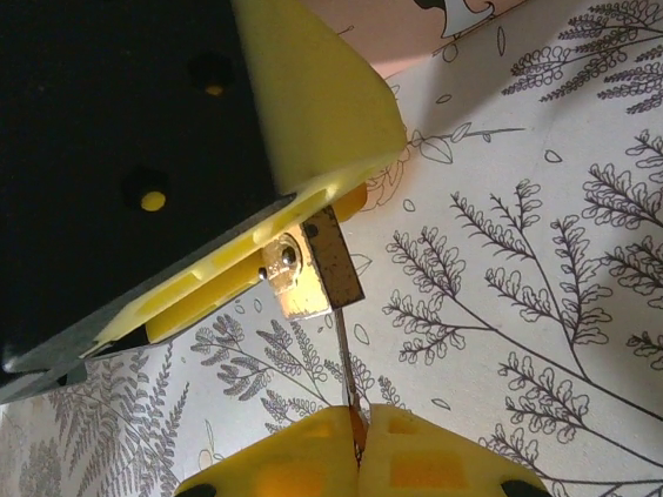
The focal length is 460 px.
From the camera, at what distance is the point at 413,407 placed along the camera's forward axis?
0.355 feet

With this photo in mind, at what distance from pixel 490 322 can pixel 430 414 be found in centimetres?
2.6

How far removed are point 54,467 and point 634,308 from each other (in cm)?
29.0

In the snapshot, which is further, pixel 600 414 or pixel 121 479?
pixel 121 479

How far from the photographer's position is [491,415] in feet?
0.31

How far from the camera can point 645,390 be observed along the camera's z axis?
0.08 metres

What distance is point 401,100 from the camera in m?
0.13

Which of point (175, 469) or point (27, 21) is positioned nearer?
point (27, 21)

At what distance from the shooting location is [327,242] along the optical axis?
0.273 feet

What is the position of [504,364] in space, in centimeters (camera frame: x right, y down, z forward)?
(3.7, 2.5, 9.5)

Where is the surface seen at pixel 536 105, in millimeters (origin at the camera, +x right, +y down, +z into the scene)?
(47, -33, 103)

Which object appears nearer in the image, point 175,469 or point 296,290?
point 296,290

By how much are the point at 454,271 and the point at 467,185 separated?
2.2 centimetres

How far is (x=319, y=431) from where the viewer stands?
8.0cm

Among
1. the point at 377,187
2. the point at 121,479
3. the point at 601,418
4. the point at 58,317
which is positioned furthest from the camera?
the point at 121,479

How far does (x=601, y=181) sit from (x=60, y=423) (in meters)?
0.29

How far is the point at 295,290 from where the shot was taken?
0.294 feet

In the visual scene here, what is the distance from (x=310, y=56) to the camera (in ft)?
0.22

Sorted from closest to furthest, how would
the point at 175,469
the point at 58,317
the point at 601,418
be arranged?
1. the point at 58,317
2. the point at 601,418
3. the point at 175,469

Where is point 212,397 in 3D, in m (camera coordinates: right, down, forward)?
(-0.043, 0.054, 0.165)

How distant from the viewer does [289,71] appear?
63mm

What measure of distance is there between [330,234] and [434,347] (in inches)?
1.71
